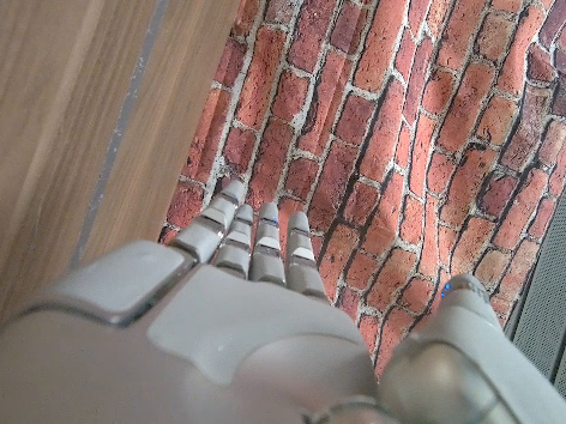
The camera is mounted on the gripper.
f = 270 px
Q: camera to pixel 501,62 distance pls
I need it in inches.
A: About 22.3 in
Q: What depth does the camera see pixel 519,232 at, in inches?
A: About 23.9 in
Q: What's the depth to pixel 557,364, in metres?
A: About 1.019 m
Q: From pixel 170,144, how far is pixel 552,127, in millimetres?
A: About 771 mm
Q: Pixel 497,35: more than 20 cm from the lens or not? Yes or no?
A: Yes
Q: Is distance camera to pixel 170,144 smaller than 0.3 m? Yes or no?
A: No
